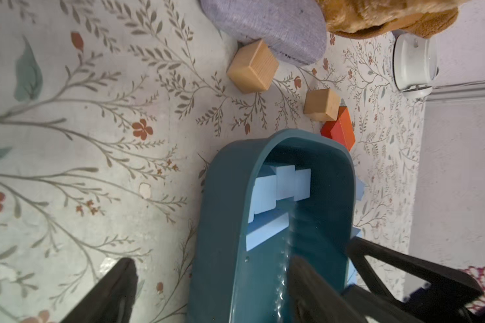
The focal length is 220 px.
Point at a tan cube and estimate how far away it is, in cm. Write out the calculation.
Pixel: (254, 65)
Edge pixels: (239, 49), (268, 88)
Span in pixels = √((268 − 239)² + (88 − 49)²) = 49 px
Real span ≈ 4.3 cm
Distance from the camera = focal length × real span ÷ span in pixels = 220 × 4.3 ÷ 49 = 19.3 cm
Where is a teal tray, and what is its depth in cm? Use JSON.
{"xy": [252, 287], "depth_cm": 22.2}
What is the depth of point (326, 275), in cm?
22.9
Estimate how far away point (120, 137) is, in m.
0.15
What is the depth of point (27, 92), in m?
0.12
